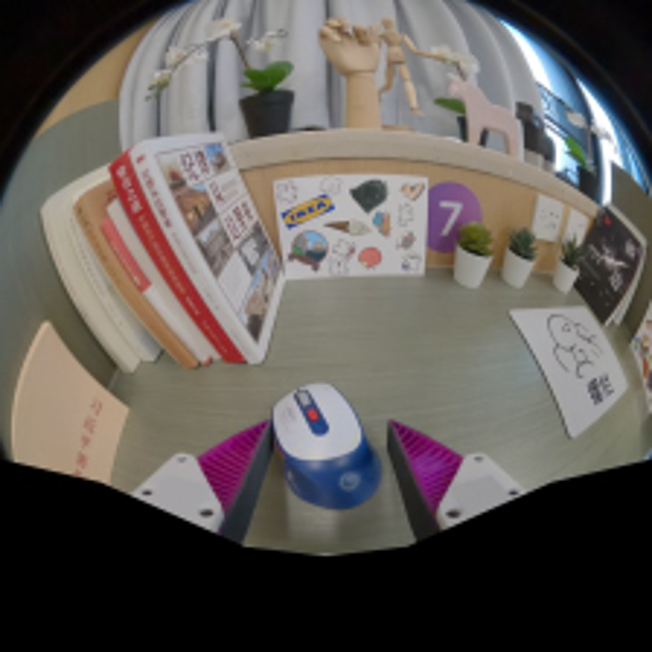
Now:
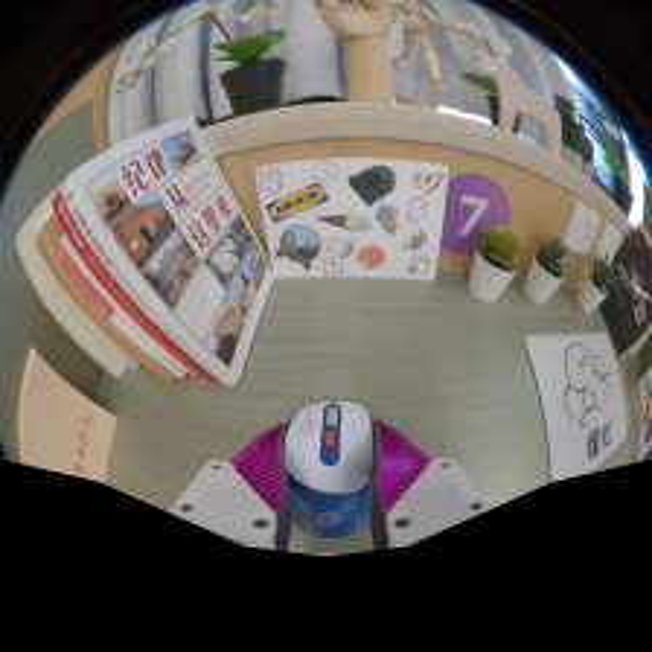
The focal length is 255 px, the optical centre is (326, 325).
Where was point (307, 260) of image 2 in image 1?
[315, 262]
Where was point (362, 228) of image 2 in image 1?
[362, 232]
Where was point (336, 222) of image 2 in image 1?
[340, 228]
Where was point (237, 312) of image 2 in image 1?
[261, 299]
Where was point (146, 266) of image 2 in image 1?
[198, 236]
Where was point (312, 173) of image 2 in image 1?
[321, 186]
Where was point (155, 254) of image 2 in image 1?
[204, 230]
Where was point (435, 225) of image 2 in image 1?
[421, 227]
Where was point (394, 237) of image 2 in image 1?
[388, 238]
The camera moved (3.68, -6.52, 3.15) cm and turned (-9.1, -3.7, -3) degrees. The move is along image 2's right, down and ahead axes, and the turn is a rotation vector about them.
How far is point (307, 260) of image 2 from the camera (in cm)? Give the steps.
In image 1: (315, 262)
Lens distortion: small
With the camera's turn undone = (315, 262) rotated by (9.1, 3.7, 3) degrees = (336, 217)
Parallax in y = 217 - 260 = -43 px
Pixels from centre = 217 - 325 = -108 px
Depth = (focal length * move down - pixels from centre * move ahead) / parallax = (255 * (-6.52) - (-108) * 3.15) / (-43) = (-1662.6 - (-340.2)) / (-43) = -1322.4 / (-43) = 30.8 cm
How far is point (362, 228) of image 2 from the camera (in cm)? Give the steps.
In image 1: (362, 232)
Lens distortion: small
With the camera's turn undone = (362, 232) rotated by (9.1, 3.7, 3) degrees = (389, 184)
Parallax in y = 184 - 228 = -44 px
Pixels from centre = 184 - 325 = -141 px
Depth = (focal length * move down - pixels from centre * move ahead) / parallax = (255 * (-6.52) - (-141) * 3.15) / (-44) = (-1662.6 - (-444.15)) / (-44) = -1218.45 / (-44) = 27.7 cm
